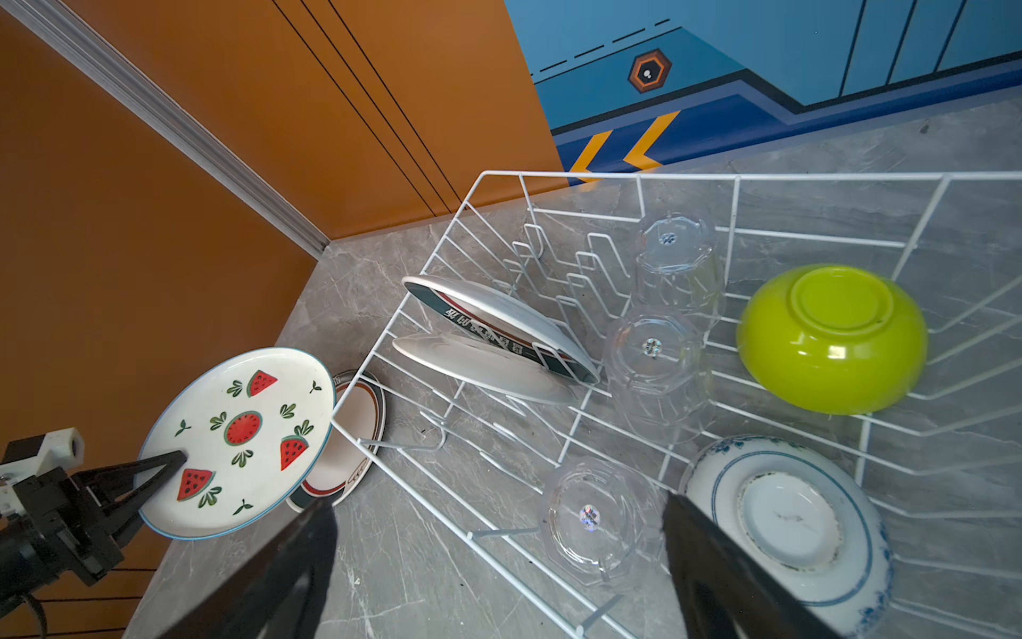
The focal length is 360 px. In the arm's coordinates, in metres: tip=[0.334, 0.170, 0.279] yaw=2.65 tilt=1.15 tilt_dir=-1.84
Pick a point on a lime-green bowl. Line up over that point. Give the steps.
Lime-green bowl: at (832, 327)
Where the gripper would land: (616, 555)
Error right in the image ≈ 0.160 m
Error up in the image ≈ 0.115 m
Image right, in the arm's axes = (cos(yaw), sin(yaw)) = (cos(2.65), sin(2.65)) = (-0.882, 0.472)
Image up, in the arm's axes = (-sin(yaw), cos(yaw)) = (-0.472, -0.882)
Move = error right × image right + error up × image up = 0.160 × (-0.882, 0.472) + 0.115 × (-0.472, -0.882) = (-0.195, -0.026) m
Target = tip + move = (0.334, 0.170) + (-0.195, -0.026) = (0.139, 0.144) m
Length of the move = √((-0.195)² + (-0.026)²) = 0.197 m
Lined up to begin with (within 0.02 m)? 0.197 ≥ 0.02, so no
